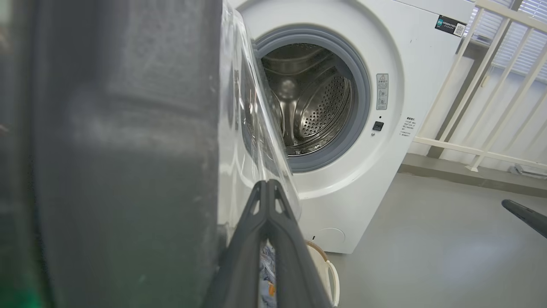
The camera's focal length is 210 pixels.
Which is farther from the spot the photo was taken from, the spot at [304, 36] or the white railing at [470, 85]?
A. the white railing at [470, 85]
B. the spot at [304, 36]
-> A.
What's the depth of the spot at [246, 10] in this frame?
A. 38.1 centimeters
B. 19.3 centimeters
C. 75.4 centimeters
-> A.
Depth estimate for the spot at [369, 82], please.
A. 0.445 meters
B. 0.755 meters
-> A.
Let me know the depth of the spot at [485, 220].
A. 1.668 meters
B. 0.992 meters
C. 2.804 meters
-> B.
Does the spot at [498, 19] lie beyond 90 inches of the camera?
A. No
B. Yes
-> A.
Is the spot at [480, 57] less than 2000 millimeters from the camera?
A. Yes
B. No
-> A.
